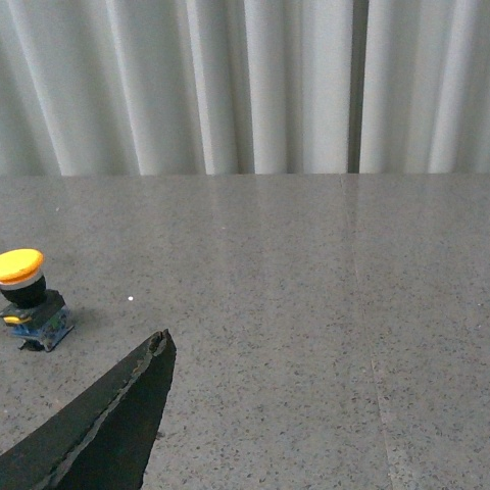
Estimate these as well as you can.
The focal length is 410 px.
Operator: Estimate how much forward motion is left before the fingertips draw level with the yellow cap at (10, 267). (in cm)
Robot: 16.6 centimeters
Operator: Is the yellow cap at (10, 267) right of the gripper or left of it?
Robot: Left
